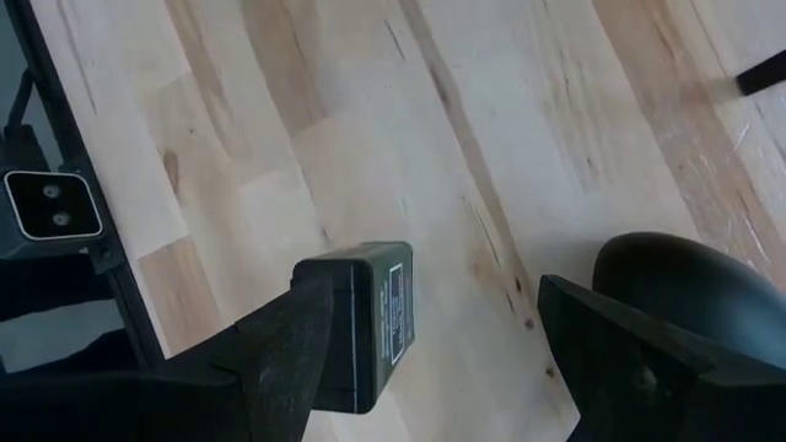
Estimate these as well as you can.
Operator: Current distance from fingertips to the small black box @ (375,322)?
A: 3 inches
B: 2 inches
Robot: B
